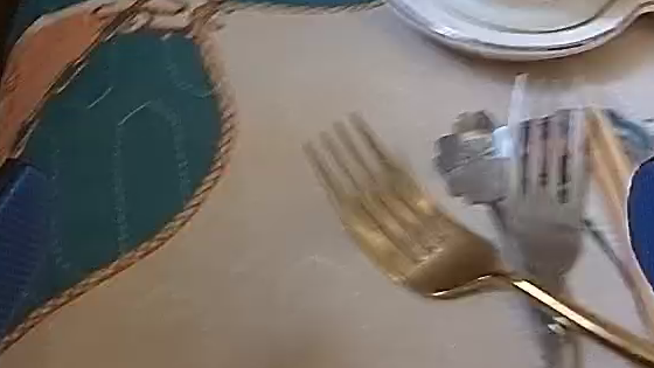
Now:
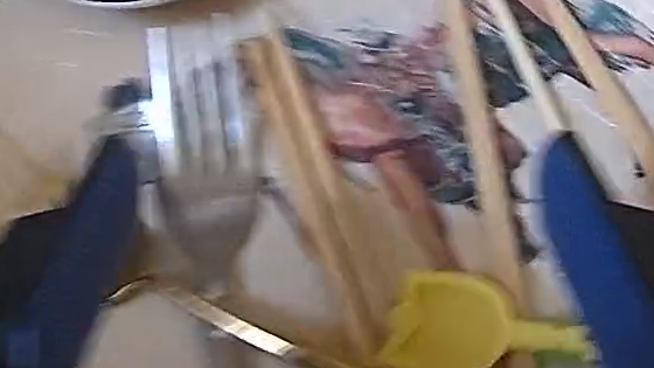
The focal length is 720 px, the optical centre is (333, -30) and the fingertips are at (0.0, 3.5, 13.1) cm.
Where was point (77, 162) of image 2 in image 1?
[420, 171]
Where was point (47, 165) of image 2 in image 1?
[397, 166]
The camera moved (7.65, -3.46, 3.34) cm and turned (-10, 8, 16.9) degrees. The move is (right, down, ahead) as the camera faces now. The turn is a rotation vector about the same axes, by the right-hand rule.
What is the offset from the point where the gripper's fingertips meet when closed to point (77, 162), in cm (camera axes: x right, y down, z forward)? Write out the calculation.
In image 1: (420, 171)
Lens distortion: too large to triangulate
Depth by eye ~ 18.3 cm
Right of the camera ~ -7.0 cm
Down from the camera ~ 5.3 cm
Offset = (right, down, depth) - fingertips = (-7.0, 5.3, 18.3) - (0.0, 3.5, 13.1) = (-7.0, 1.8, 5.2) cm
If I closed now, would that point be between the fingertips? no
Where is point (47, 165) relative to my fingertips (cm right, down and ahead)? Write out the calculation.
In image 1: (397, 166)
Lens distortion: too large to triangulate
Depth by eye ~ 18.3 cm
Right of the camera ~ -7.9 cm
Down from the camera ~ 5.4 cm
Offset = (right, down, depth) - fingertips = (-7.9, 5.4, 18.3) - (0.0, 3.5, 13.1) = (-7.9, 1.9, 5.2) cm
If I closed now, would that point be between the fingertips? no
